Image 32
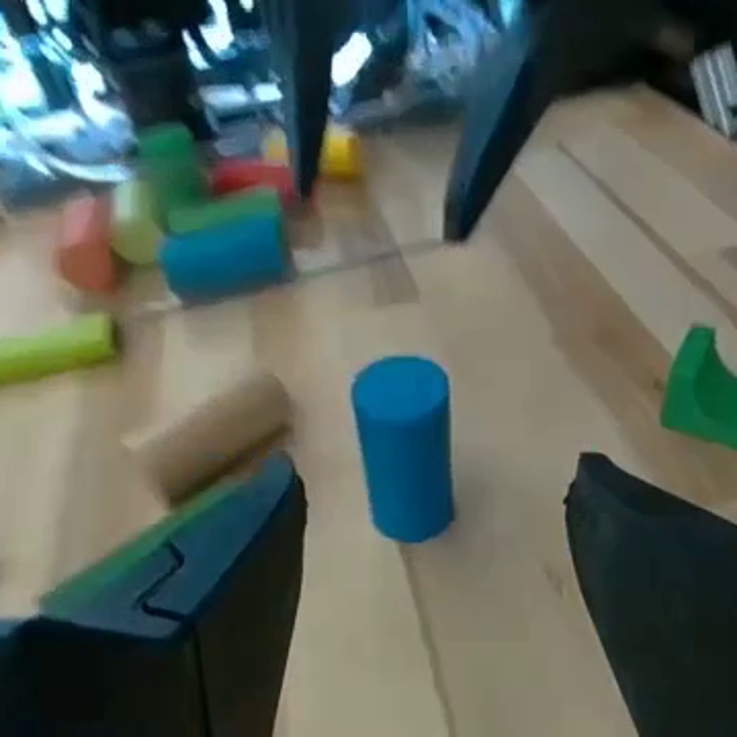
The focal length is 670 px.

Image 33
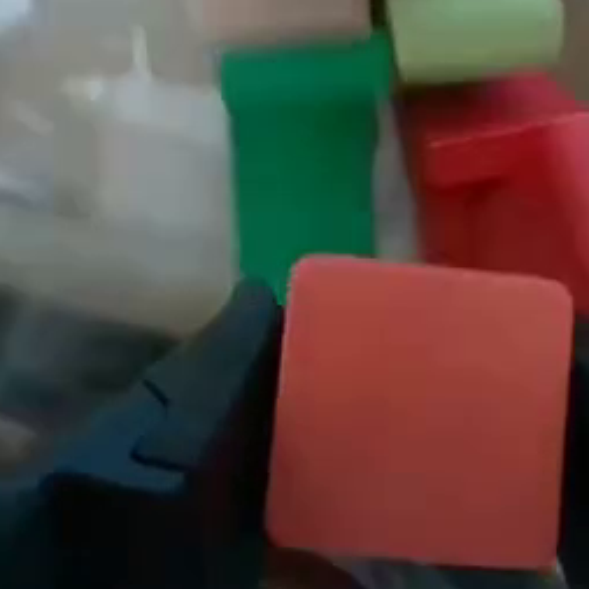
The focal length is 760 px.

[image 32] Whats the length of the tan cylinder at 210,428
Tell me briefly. It's 62 mm long.
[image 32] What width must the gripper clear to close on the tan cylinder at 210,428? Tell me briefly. My estimate is 31 mm.
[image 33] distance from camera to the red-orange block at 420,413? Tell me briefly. Approximately 78 mm.
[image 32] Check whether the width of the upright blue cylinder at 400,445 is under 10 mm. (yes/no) no
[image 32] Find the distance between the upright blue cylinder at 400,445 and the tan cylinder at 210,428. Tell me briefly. ~88 mm
